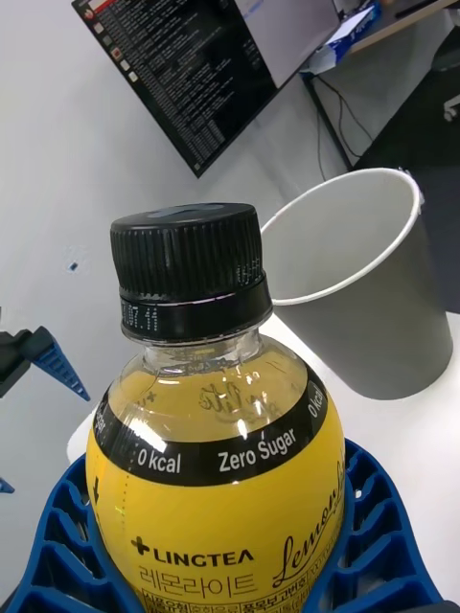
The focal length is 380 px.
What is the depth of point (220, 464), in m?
0.081
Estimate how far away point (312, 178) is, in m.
2.234
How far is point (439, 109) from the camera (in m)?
2.277
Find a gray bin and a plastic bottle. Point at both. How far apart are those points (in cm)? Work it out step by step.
Gray bin: pixel (374, 297), depth ≈ 34.7 cm
Plastic bottle: pixel (220, 450), depth ≈ 8.2 cm
Difference across the image ≈ 14.4 cm
Depth difference = 34.7 − 8.2 = 26.5 cm
Distance = √(difference across the image² + depth difference²) = √(14.4² + 26.5²) = 30.2 cm
